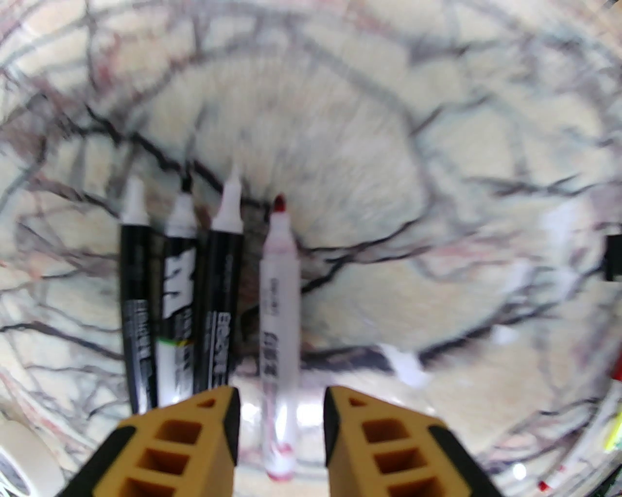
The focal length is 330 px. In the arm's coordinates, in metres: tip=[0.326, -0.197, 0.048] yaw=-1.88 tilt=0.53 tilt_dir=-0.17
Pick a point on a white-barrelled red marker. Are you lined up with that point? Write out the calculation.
White-barrelled red marker: pixel (279, 291)
Where the gripper would land: (272, 360)
Gap right in the picture ≈ 0.003 m
Gap up in the picture ≈ 0.027 m
Picture right, in the arm's axes = (cos(yaw), sin(yaw)) = (cos(-1.88), sin(-1.88)) = (-0.304, -0.953)
Picture up, in the arm's axes = (-sin(yaw), cos(yaw)) = (0.953, -0.304)
Move = gap right × picture right + gap up × picture up = 0.003 × (-0.304, -0.953) + 0.027 × (0.953, -0.304) = (0.025, -0.011) m
Goal = tip + move = (0.326, -0.197) + (0.025, -0.011) = (0.351, -0.208) m
Distance to move = √(0.025² + (-0.011)²) = 0.027 m
Lined up (within 0.02 m)? 0.027 ≥ 0.02, so no
